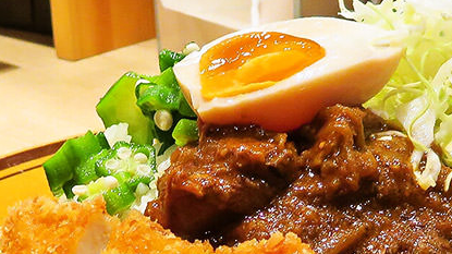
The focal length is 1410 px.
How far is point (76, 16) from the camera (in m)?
0.673
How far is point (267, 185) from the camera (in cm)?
36.6
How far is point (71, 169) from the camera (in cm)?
43.7
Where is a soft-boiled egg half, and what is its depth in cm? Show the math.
Position in the image: (286, 72)
Edges: (182, 87), (401, 51)
Span in pixels = √((401 - 182)² + (87 - 51)²) = 222 px
Physical span ≈ 5.9 cm
Distance = focal length · physical span / span in pixels = 1410 · 5.9 / 222 = 37.5 cm
